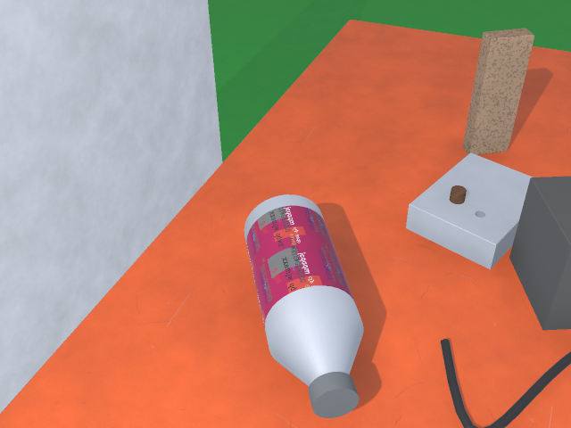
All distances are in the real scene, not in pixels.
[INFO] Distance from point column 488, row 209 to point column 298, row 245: 0.194 m
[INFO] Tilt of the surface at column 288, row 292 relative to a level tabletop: 28 degrees
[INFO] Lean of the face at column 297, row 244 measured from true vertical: 89 degrees
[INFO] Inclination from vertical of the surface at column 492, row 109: 0 degrees
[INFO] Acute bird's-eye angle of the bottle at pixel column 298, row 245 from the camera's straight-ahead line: 10 degrees
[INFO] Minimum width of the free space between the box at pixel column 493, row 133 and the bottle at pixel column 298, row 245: 0.217 m
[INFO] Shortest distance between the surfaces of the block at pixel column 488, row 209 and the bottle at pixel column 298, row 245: 0.083 m
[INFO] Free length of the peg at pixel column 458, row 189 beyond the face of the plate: 0.011 m
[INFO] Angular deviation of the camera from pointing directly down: 51 degrees
